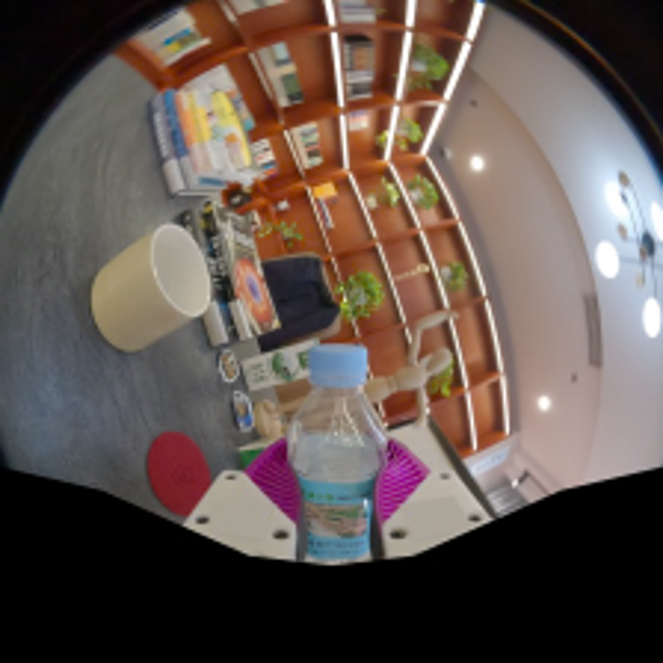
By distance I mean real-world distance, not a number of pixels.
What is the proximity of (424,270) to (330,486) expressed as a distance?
2.355 m

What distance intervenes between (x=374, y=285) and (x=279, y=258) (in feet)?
4.333

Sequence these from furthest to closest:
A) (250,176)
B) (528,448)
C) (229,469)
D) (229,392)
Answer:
(528,448) > (250,176) > (229,392) > (229,469)

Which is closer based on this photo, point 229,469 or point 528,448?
point 229,469

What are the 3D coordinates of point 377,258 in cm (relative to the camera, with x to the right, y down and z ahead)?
(41.1, -66.1, 232.3)

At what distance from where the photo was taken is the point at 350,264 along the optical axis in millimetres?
2342

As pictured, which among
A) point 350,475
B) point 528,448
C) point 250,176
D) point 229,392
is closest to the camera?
point 350,475

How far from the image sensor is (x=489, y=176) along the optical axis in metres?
1.564

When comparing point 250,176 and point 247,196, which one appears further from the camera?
point 247,196

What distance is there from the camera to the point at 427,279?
2293 mm

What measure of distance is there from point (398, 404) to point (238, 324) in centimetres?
230.1

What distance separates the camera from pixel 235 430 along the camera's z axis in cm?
31.9

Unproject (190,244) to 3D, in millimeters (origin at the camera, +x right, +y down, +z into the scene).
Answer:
(-125, -75, 193)

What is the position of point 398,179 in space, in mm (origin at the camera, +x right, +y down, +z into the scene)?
(617, -1435, 2100)

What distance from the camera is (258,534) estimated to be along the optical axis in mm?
56

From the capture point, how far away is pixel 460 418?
2.356 meters

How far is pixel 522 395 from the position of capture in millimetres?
2073

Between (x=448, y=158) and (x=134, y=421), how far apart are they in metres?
2.877

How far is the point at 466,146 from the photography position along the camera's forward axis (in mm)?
1616

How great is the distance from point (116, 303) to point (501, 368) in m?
2.736

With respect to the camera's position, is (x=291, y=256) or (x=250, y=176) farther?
(x=291, y=256)

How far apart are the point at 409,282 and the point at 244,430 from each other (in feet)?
7.276

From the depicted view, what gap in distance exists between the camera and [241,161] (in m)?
0.357
